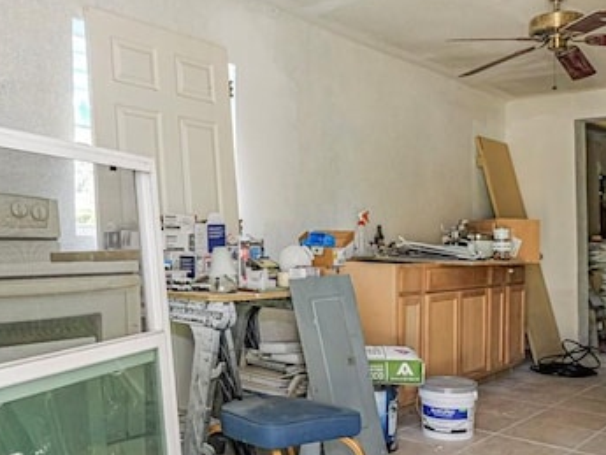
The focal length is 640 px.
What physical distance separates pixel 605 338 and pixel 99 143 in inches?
209

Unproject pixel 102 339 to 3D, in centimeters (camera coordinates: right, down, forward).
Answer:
(-65, 37, 209)

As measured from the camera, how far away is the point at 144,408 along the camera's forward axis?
84.8 inches

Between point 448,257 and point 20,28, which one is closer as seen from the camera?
point 20,28

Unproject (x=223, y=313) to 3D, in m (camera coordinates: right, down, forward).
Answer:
(-0.30, 0.34, 2.46)

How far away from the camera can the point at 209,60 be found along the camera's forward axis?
343cm

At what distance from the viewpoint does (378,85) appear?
4.64 metres

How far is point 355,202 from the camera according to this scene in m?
4.36

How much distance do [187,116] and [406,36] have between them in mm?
1764

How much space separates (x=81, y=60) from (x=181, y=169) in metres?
0.65

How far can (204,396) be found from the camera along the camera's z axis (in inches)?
95.9

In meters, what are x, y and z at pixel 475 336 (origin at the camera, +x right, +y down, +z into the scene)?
(1.24, 0.79, 4.49)

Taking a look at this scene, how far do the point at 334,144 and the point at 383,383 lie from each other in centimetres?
170

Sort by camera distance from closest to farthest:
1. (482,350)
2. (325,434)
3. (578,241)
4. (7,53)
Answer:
(325,434) → (7,53) → (482,350) → (578,241)

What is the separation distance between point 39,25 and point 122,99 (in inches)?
17.2

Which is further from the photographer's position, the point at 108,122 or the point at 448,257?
the point at 448,257

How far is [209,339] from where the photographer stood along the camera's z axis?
2.47 meters

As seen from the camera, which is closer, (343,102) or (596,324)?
(343,102)

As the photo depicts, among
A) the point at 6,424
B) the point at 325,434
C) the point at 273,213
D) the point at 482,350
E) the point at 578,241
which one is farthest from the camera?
the point at 578,241

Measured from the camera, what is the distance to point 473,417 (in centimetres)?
354

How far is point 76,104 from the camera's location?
2.89 m

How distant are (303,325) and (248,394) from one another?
403mm

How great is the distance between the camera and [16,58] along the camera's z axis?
2697 millimetres
